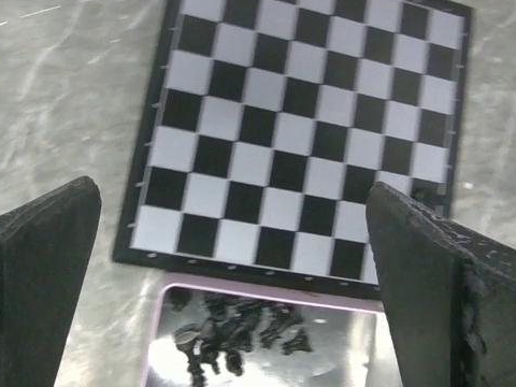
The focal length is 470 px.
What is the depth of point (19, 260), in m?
0.097
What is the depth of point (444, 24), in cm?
43.3
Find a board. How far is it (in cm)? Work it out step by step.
Location: (303, 108)
Opposite edges: (147, 92), (454, 157)
Apparent size = √((454 − 147)² + (157 − 92)²) = 314 px
Physical size ≈ 27.7 cm
Depth = focal length × physical size / apparent size = 470 × 27.7 / 314 = 41.5 cm
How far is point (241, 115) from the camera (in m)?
0.382
